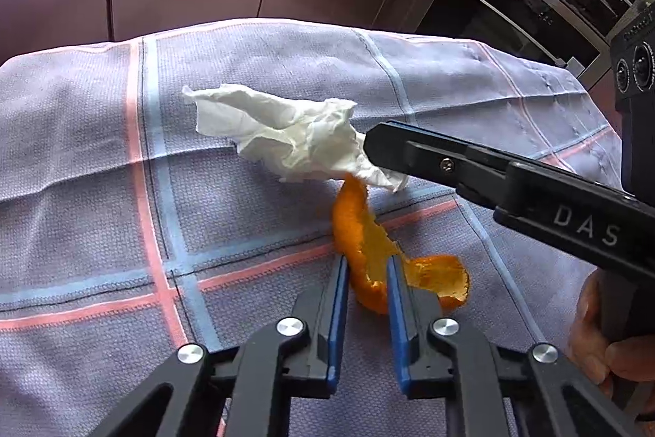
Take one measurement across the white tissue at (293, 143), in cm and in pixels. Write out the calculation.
Actual span ≈ 3.4 cm
Opposite edges: (288, 181), (299, 100)
Span in pixels = √((299 - 288)² + (181 - 100)²) = 82 px
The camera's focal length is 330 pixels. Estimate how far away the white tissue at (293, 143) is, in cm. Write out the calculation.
Depth = focal length × actual span / span in pixels = 330 × 3.4 / 82 = 13.7 cm
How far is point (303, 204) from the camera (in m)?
0.150
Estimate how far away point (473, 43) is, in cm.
33.0
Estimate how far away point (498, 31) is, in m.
1.297
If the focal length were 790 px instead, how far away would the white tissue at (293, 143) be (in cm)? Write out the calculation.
Depth = focal length × actual span / span in pixels = 790 × 3.4 / 82 = 32.8 cm
